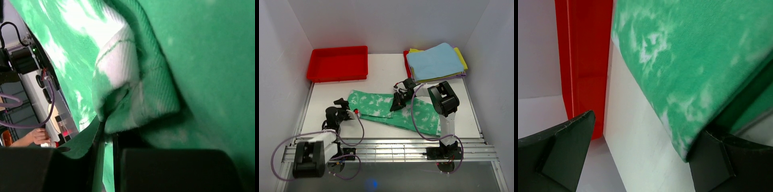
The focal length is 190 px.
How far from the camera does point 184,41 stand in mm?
61

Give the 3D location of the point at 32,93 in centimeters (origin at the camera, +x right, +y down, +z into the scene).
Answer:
(-126.0, -3.1, 240.1)

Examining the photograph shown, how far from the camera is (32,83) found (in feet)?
7.934

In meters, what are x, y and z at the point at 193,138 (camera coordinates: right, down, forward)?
(0.026, 0.017, 0.075)

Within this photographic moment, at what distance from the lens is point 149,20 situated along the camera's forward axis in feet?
0.235

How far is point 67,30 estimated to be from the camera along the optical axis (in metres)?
0.131

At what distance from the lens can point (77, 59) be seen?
14.7 centimetres

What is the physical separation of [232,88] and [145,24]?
3.9 centimetres

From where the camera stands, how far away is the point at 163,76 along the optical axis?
2.67 inches

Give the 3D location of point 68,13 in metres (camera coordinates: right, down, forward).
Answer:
(-0.037, -0.052, 0.115)

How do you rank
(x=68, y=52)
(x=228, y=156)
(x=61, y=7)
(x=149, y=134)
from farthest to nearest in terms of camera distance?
(x=68, y=52) → (x=61, y=7) → (x=149, y=134) → (x=228, y=156)

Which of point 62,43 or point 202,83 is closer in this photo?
point 202,83

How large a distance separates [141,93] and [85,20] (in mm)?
56

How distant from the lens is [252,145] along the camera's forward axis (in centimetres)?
5.7

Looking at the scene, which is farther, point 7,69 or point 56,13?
point 7,69

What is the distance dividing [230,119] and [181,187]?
3.7 cm

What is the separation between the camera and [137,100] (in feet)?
0.245

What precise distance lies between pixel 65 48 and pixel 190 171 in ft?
0.496

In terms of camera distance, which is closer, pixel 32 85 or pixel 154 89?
pixel 154 89

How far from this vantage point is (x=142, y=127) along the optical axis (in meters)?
0.095

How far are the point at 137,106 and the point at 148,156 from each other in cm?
4.2

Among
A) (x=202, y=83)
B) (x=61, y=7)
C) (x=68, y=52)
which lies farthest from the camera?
(x=68, y=52)
